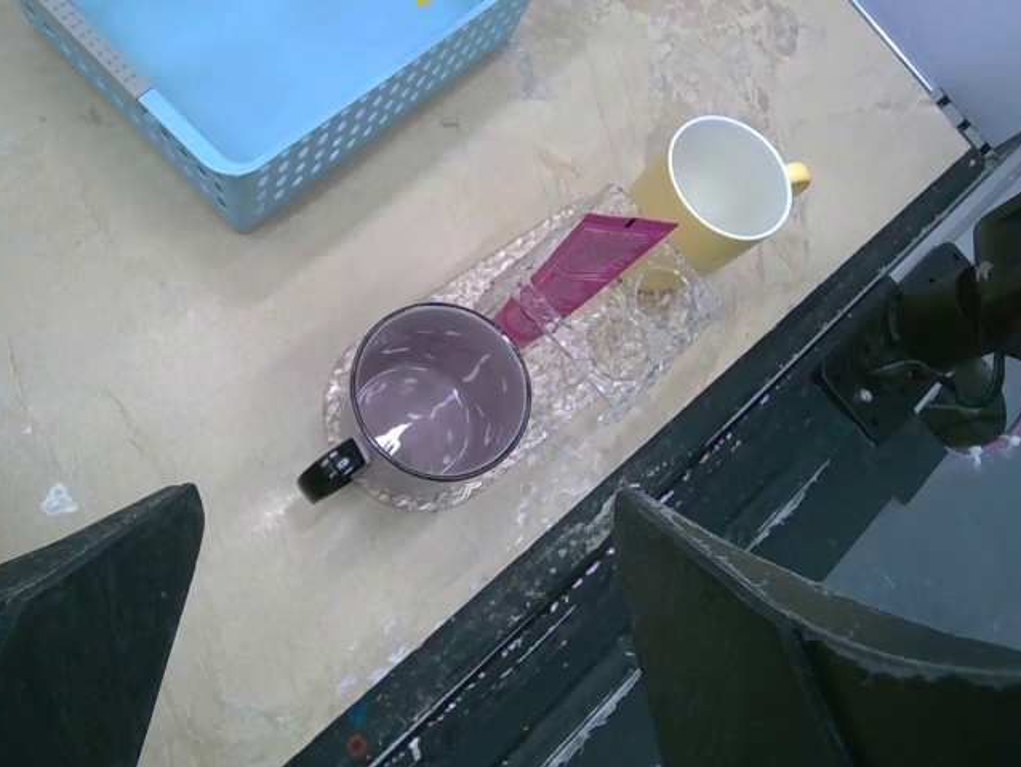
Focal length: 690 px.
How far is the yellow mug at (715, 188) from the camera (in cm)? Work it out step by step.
Actual size ≈ 8.0 cm
Opposite edges: (666, 148), (771, 235)
Size in the image = sqrt((771 - 666)^2 + (235 - 148)^2) = 136 px
Depth = focal length * actual size / size in the image = 690 * 8.0 / 136 = 40.6 cm
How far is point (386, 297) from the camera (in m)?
0.436
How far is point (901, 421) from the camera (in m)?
0.504
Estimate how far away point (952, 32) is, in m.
0.643
